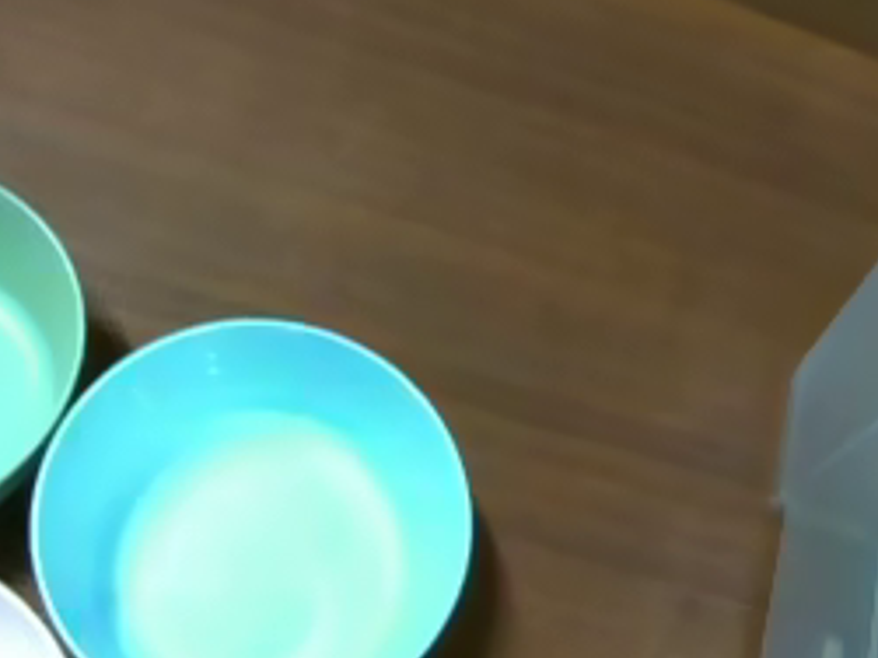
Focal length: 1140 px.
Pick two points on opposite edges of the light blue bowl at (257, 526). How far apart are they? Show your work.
Physical span ~ 12.2 cm
Edge pixels: (29, 528), (473, 528)
Span in pixels = 473 - 29 = 444 px
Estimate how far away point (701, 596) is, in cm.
39.0
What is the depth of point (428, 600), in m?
0.338
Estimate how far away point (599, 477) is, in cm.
40.2
